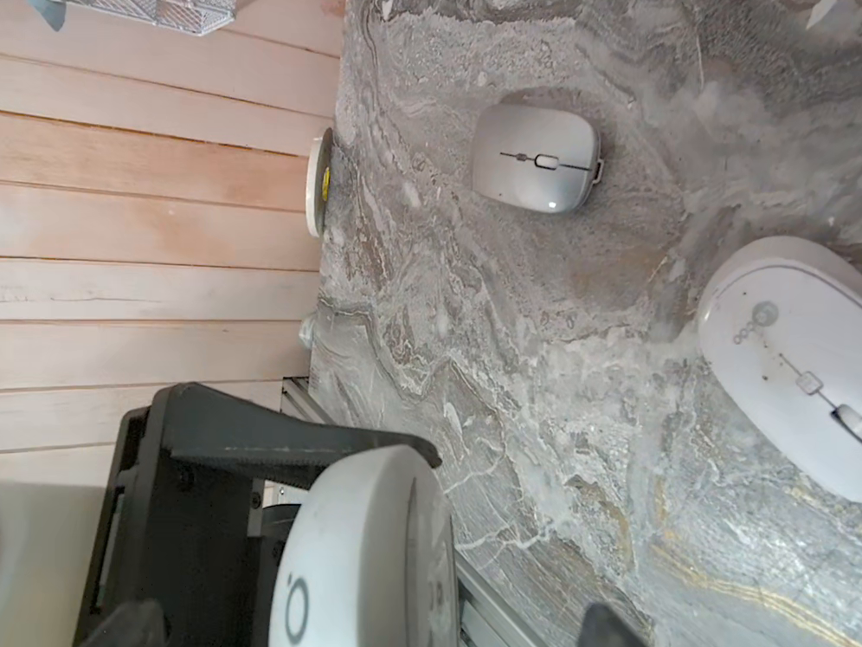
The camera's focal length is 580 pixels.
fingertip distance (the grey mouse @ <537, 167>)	0.30 meters.
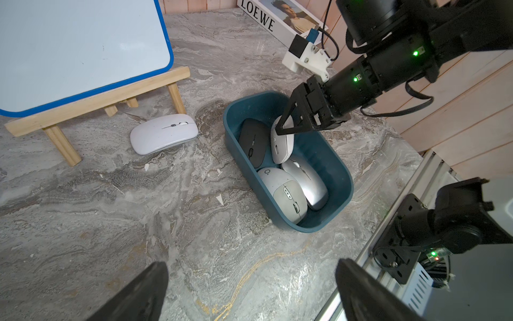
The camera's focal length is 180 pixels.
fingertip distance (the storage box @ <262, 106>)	0.32 meters.
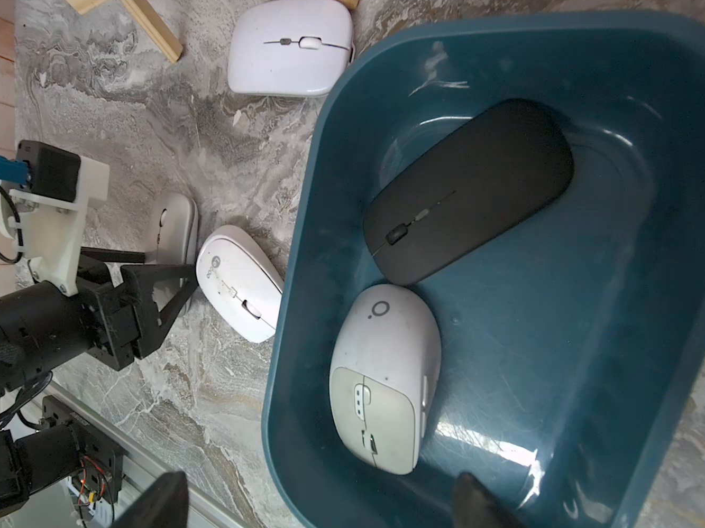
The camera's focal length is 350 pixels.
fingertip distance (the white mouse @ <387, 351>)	0.12 meters.
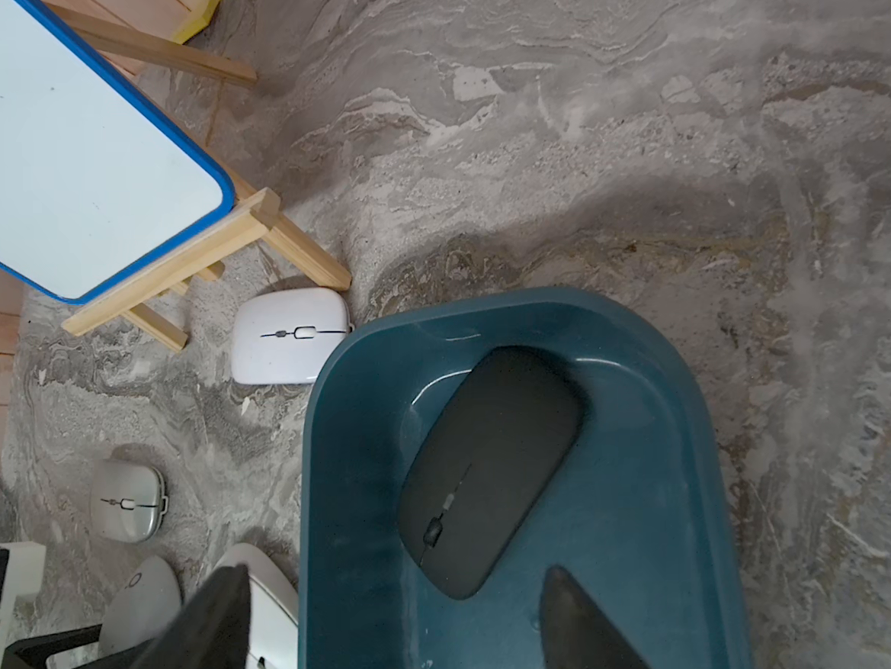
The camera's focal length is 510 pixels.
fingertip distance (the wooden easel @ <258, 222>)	0.20 meters.
